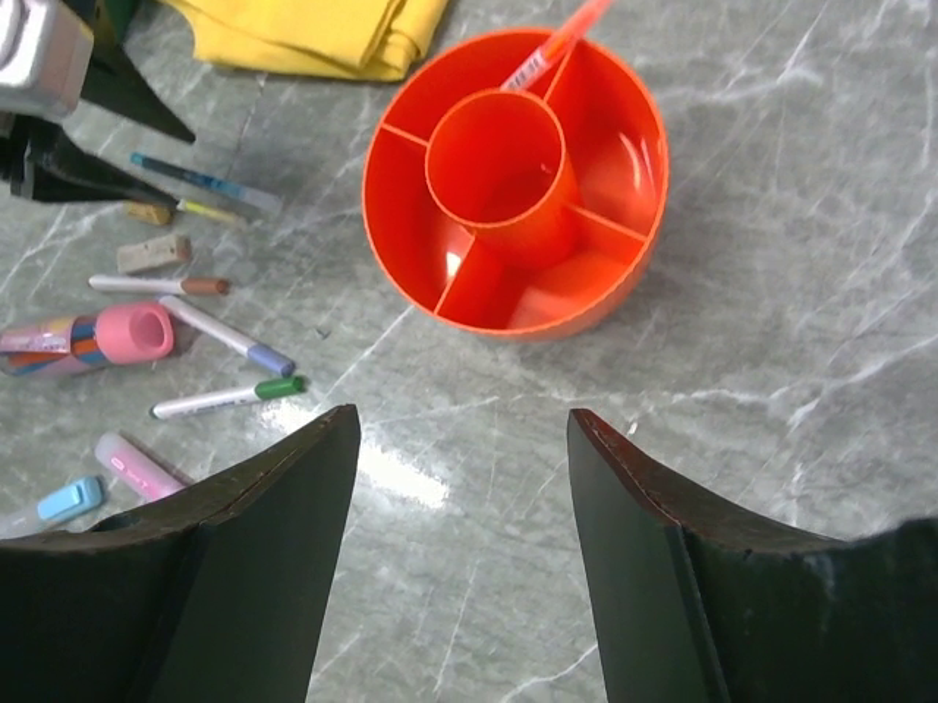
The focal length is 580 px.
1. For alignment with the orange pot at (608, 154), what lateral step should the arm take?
right: 3.1 in
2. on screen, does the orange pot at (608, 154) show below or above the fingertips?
above
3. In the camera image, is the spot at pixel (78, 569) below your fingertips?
yes
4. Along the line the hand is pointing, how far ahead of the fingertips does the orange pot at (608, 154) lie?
8.6 in
